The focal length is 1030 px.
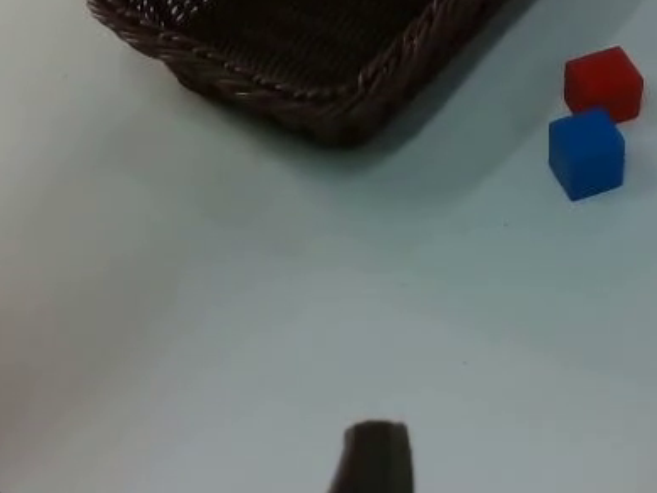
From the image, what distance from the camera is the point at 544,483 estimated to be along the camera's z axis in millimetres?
416

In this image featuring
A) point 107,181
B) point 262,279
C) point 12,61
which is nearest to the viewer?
point 262,279

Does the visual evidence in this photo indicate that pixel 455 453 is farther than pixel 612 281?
No

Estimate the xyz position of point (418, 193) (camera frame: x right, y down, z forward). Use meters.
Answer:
(0.046, -0.027, 0.524)

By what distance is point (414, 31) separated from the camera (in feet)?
1.70

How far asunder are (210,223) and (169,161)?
5.6 cm

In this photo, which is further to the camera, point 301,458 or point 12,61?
point 12,61

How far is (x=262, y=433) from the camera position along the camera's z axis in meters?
0.45

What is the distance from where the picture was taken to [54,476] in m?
0.45

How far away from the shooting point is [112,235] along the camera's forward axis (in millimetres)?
536

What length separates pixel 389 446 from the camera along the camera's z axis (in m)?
0.11

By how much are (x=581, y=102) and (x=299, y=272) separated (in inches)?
6.73

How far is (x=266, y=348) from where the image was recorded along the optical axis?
1.562 feet

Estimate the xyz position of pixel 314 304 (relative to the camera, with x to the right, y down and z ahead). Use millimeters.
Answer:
(-6, 28, 488)

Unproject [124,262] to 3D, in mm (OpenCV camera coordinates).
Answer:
(-103, 8, 523)

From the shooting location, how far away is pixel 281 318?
1.594 ft

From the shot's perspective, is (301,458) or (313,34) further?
(313,34)

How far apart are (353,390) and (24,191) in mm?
229

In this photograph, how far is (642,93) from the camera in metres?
0.55

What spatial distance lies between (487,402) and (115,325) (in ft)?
0.59

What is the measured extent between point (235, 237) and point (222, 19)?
16.3 cm

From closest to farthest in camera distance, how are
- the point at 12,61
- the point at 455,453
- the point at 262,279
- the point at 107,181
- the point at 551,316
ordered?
the point at 455,453 < the point at 551,316 < the point at 262,279 < the point at 107,181 < the point at 12,61

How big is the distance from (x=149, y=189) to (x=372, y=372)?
0.17 meters
